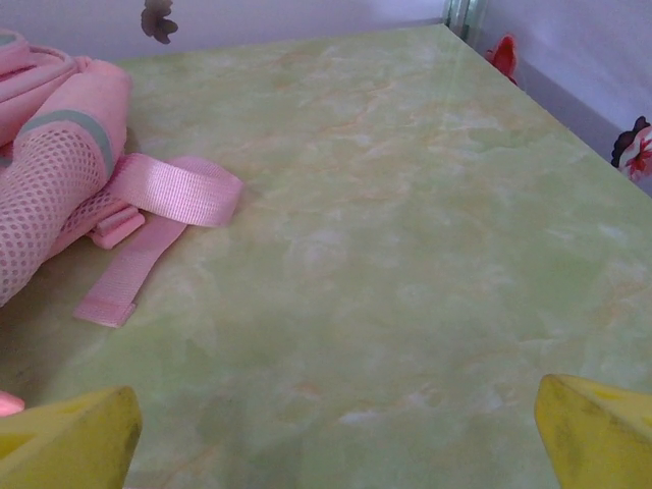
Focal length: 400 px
The camera sees the loose pink strap at (168, 192) at a depth of 18.9 cm.
The depth of the surface at (528, 34) is 37.3 cm.
Between the surface at (515, 408) and the surface at (254, 268), the greater distance from the camera belongs to the surface at (254, 268).
In this photo, of the surface at (388, 153) and the surface at (477, 209), the more distant one is the surface at (388, 153).
